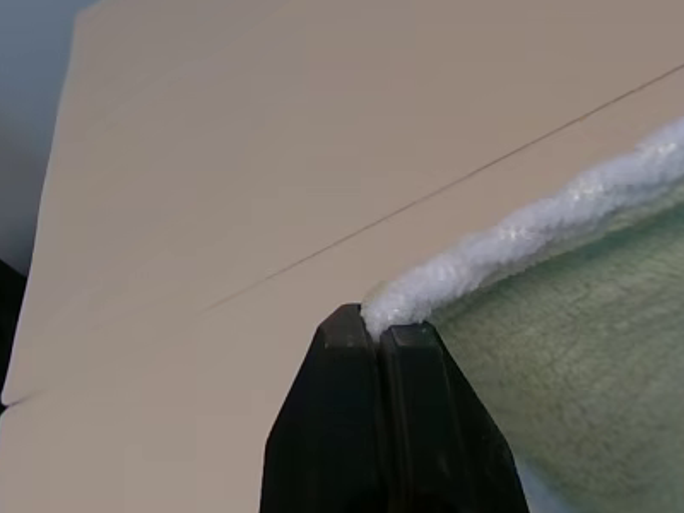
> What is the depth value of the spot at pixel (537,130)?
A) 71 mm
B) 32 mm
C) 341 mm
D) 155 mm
C
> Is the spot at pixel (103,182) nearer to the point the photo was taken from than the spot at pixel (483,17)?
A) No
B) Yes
A
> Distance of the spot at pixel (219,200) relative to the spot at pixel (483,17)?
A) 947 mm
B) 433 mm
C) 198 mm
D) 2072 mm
C
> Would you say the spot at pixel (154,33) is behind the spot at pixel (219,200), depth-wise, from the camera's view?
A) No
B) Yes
B
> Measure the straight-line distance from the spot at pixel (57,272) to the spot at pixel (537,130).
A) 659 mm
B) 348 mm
B
